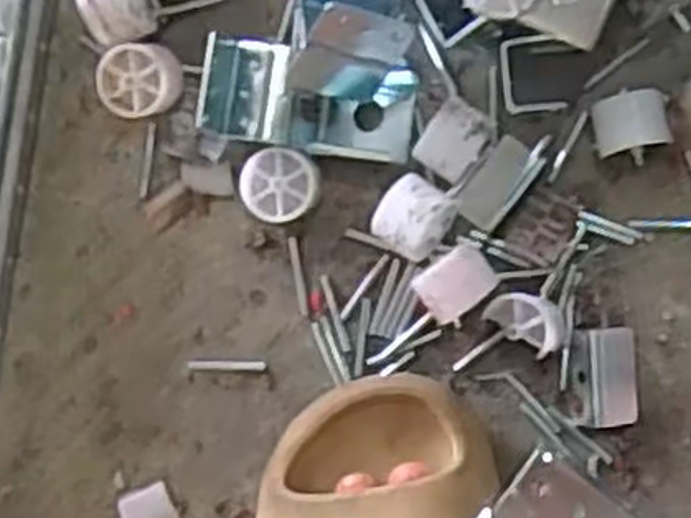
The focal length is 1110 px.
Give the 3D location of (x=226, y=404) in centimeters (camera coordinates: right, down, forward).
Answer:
(-5.8, 7.2, 55.3)

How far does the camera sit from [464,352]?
0.53 metres

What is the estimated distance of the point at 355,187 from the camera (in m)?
0.54

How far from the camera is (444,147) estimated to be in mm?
496

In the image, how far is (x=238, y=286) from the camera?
0.55 meters

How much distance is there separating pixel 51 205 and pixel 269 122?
5.16 inches

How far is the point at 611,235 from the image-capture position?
513 mm

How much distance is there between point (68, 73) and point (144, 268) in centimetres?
10.6

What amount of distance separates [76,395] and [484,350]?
0.671ft

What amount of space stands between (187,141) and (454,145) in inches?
5.27

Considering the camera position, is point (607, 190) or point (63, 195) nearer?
point (607, 190)

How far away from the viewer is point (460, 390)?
1.728 feet

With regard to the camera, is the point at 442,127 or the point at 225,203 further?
the point at 225,203

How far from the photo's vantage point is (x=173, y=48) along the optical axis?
1.800 feet

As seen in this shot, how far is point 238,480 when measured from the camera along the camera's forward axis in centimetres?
55.2

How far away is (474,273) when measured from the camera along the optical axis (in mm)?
493

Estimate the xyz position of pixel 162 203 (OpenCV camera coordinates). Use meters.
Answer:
(-0.090, -0.027, 0.551)

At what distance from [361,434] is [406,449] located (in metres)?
0.02

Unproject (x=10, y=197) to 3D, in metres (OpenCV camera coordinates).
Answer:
(-0.165, -0.031, 0.556)

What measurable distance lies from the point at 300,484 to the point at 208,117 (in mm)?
173
